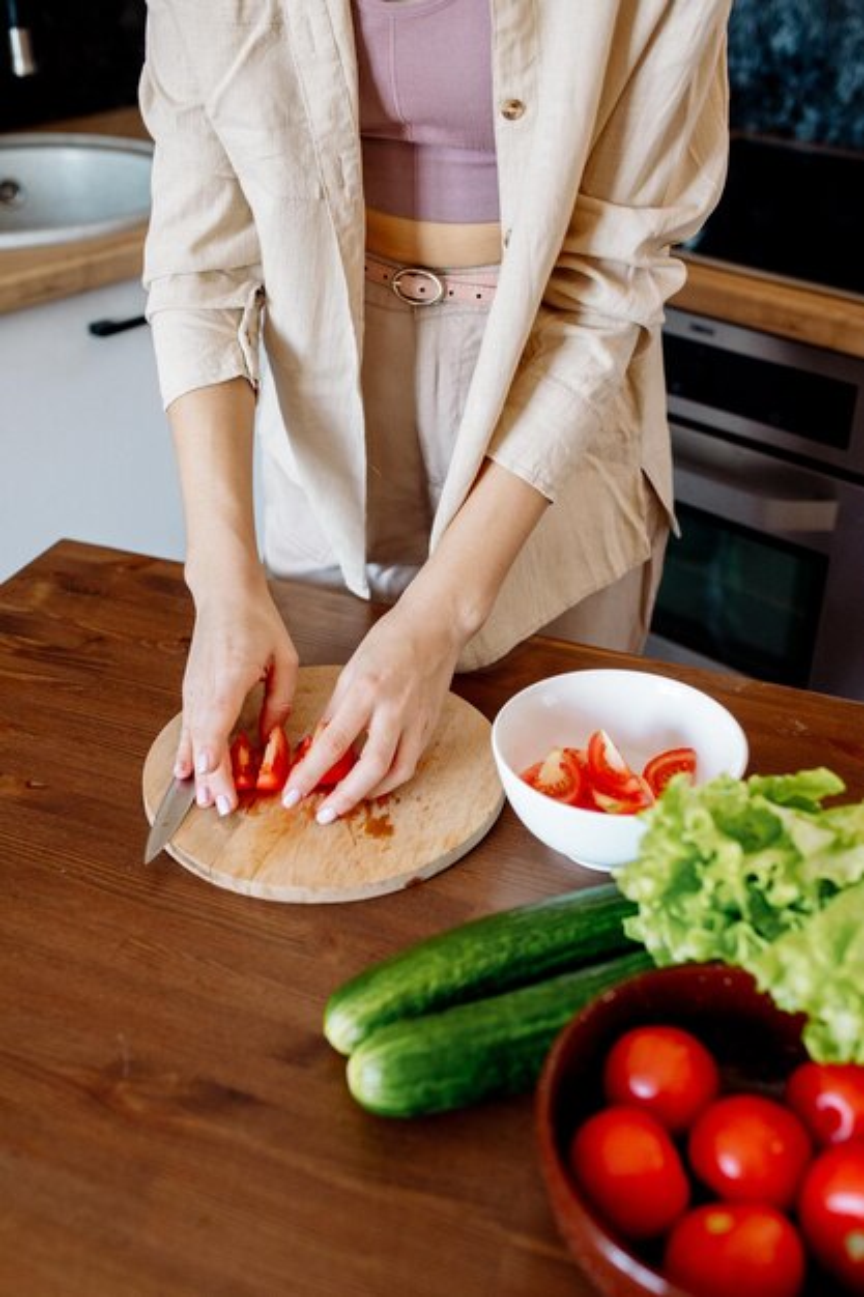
<question>What's the range from the camera to the beige pants (feet)? A rough figure will do.</question>
<answer>6</answer>
<question>Nearer to camera: the white ceramic bowl near (628, 728), or the red tomato near (630, 1171)?</question>
<answer>red tomato</answer>
<question>So how far away from us is the knife in this picture (feet)? A rough figure will do.</question>
<answer>5</answer>
<question>In this photo, does the round wooden cutting board lie less than 9 ft from the point the shot was taken from? Reply YES or NO.</question>
<answer>YES</answer>
<question>what is distance of the cucumber near (481, 962) to the camera
Answer in feet. A rough figure will do.</question>
<answer>4</answer>
